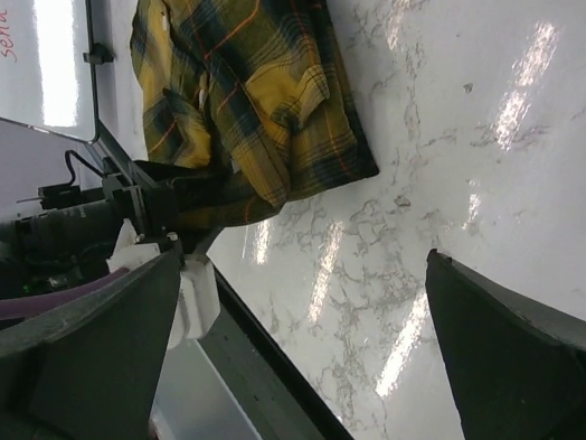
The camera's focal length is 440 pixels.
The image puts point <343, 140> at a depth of 10.8 inches.
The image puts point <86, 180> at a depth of 35.9 inches.
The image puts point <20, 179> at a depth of 36.7 inches.
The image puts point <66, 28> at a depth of 24.5 inches.
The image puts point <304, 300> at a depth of 15.6 inches.
